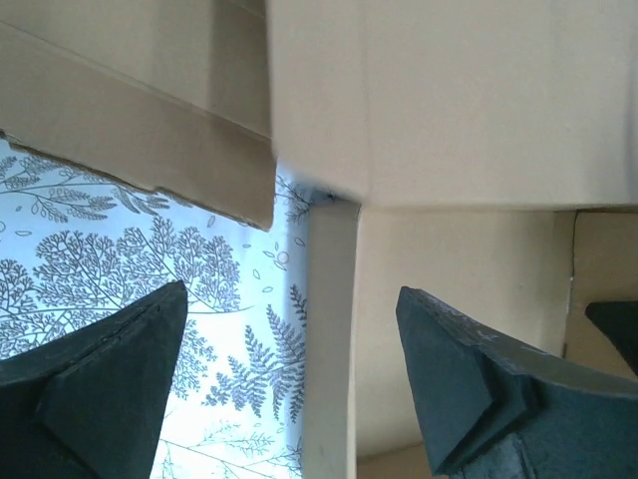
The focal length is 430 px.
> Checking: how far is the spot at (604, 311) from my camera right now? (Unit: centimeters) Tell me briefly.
35.2 cm, roughly.
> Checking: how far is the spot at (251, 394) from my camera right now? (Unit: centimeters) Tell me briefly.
26.3 cm, roughly.
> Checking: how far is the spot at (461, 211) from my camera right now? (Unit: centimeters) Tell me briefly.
31.9 cm, roughly.
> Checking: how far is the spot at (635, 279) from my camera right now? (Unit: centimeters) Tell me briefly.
34.8 cm, roughly.
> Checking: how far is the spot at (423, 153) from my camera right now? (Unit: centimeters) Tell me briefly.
22.2 cm, roughly.
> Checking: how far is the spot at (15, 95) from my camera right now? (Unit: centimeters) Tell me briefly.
16.7 cm, roughly.
